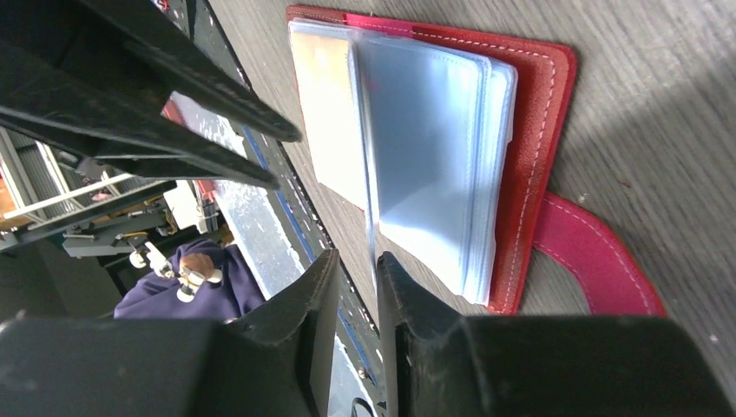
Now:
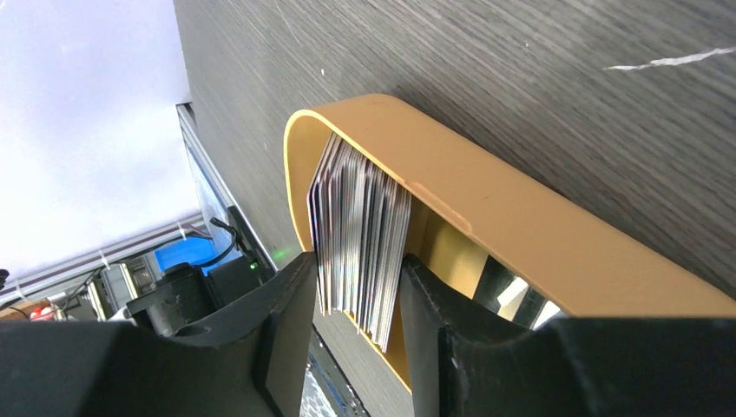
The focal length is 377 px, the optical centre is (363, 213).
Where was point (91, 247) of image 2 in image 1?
out of view
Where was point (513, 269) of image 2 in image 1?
moved
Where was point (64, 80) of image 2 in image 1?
out of view
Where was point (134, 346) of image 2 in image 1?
on the gripper
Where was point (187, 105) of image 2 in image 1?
out of view
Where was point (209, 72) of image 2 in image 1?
out of view
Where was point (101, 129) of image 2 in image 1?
out of view
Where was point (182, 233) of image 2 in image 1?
out of view
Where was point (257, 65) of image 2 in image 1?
out of view
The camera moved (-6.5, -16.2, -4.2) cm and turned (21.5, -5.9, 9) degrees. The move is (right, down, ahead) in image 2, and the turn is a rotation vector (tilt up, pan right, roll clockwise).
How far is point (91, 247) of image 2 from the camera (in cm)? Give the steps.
Same point in image 1: out of view, so can't triangulate
Estimated depth ≈ 70.5 cm
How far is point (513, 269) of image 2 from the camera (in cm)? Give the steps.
Same point in image 1: it moved, so can't triangulate
Estimated depth ≈ 8.8 cm
